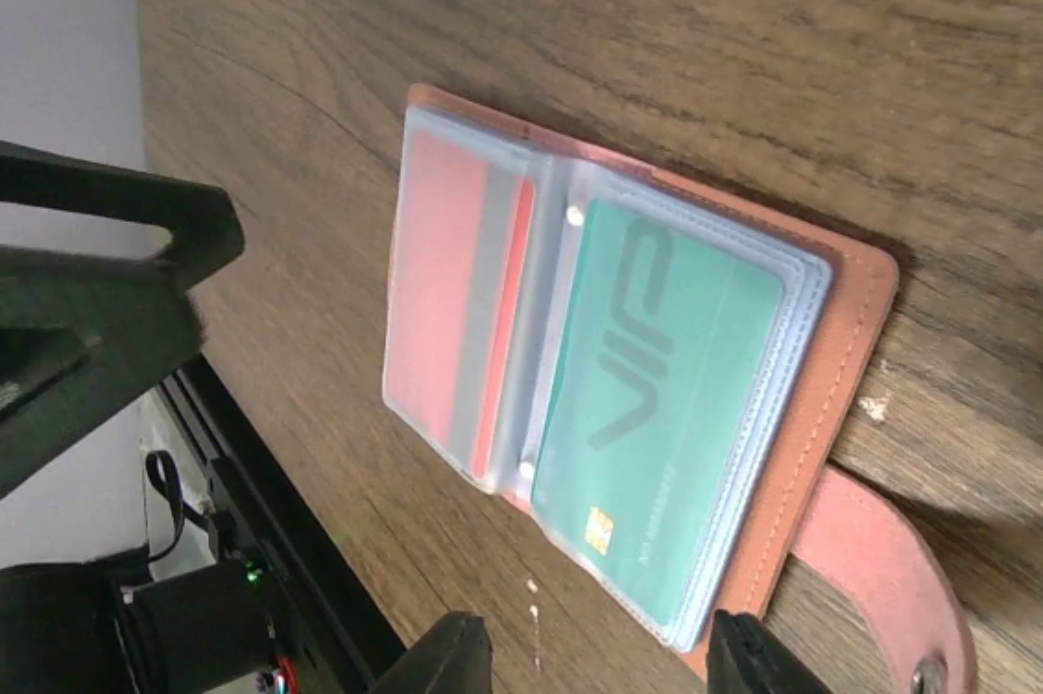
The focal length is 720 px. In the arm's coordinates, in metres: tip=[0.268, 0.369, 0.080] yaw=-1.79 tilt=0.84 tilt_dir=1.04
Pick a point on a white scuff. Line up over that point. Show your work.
White scuff: pixel (875, 405)
Spot straight below the gripper: (841, 529)
Error right in the picture ≈ 0.005 m
Error up in the picture ≈ 0.026 m
Picture right, in the arm's axes = (cos(yaw), sin(yaw)) = (cos(-1.79), sin(-1.79)) = (-0.217, -0.976)
Picture up, in the arm's axes = (-sin(yaw), cos(yaw)) = (0.976, -0.217)
Move = error right × picture right + error up × picture up = 0.005 × (-0.217, -0.976) + 0.026 × (0.976, -0.217) = (0.024, -0.011) m
Goal = tip + move = (0.268, 0.369) + (0.024, -0.011) = (0.292, 0.358) m
Distance to move = √(0.024² + (-0.011)²) = 0.026 m
Already lined up (within 0.02 m)? 0.026 ≥ 0.02, so no
